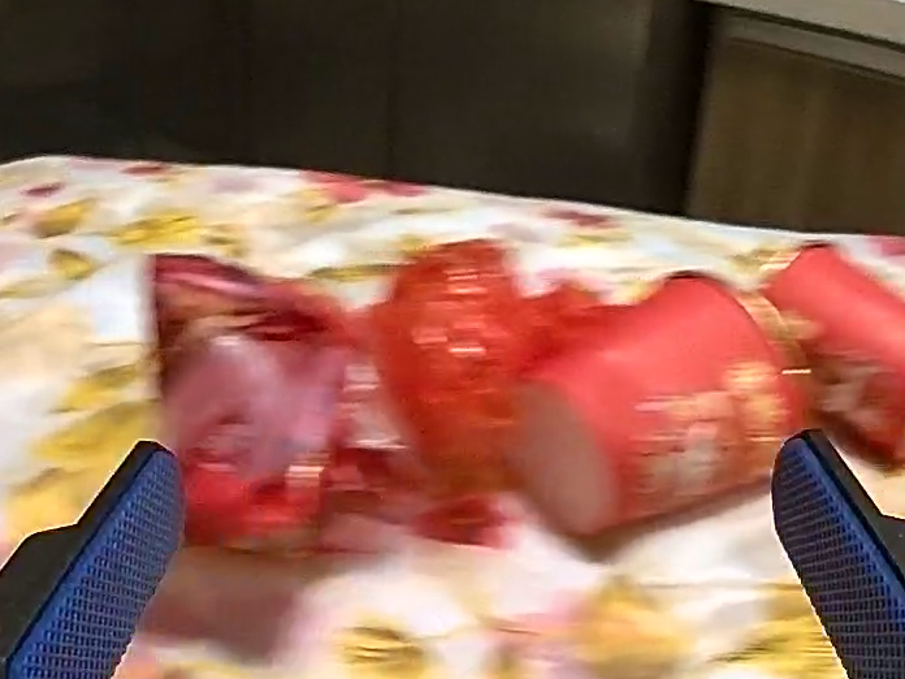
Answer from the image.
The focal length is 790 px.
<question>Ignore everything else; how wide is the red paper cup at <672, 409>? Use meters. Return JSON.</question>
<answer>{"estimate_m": 0.062}</answer>
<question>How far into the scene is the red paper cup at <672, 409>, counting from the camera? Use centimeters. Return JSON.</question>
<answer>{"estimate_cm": 22.1}</answer>
